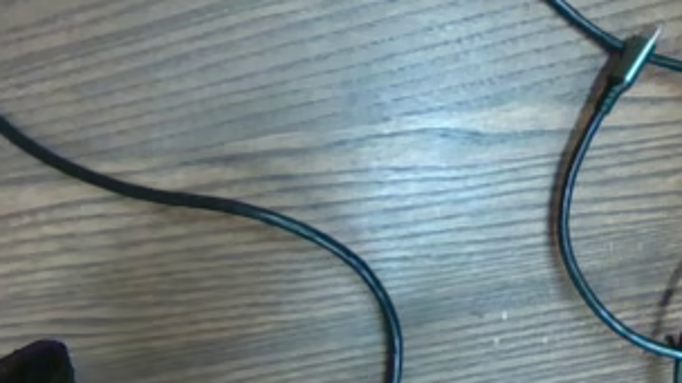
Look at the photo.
- From this vantage point, how far off is the surface at (23,381)?
- Approximately 9.0 centimeters
- What's the range from the camera to the surface at (656,79)?
- Approximately 29.9 centimeters
- What's the camera depth reading for the surface at (216,34)?
- Approximately 29.7 centimeters
- The surface at (133,41) is how far from the camera?
- Approximately 29.6 centimeters
- Distance of the surface at (133,41) relative to the surface at (108,260)?
- Approximately 8.5 centimeters
